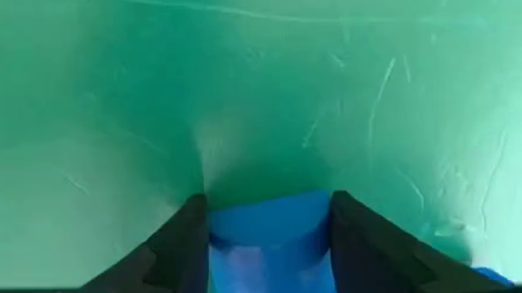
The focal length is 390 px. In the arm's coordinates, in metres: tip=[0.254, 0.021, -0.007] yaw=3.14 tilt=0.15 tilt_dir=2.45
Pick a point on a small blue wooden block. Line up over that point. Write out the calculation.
Small blue wooden block: at (272, 267)
Going straight down, the gripper lands at: (261, 209)
Gap right in the picture: about 0.000 m
Gap up in the picture: about -0.007 m
Picture right, in the arm's axes = (cos(yaw), sin(yaw)) = (cos(3.14), sin(3.14)) = (-1.000, 0.002)
Picture up, in the arm's axes = (-sin(yaw), cos(yaw)) = (-0.002, -1.000)
Move = gap right * picture right + gap up * picture up = 0.000 * (-1.000, 0.002) + (-0.007) * (-0.002, -1.000) = (0.000, 0.007) m
Goal = tip + move = (0.254, 0.021) + (0.000, 0.007) = (0.254, 0.028) m
Length of the move = sqrt(0.000^2 + 0.007^2) = 0.007 m
Lined up before moving (within 0.02 m)? 0.007 < 0.02, so yes
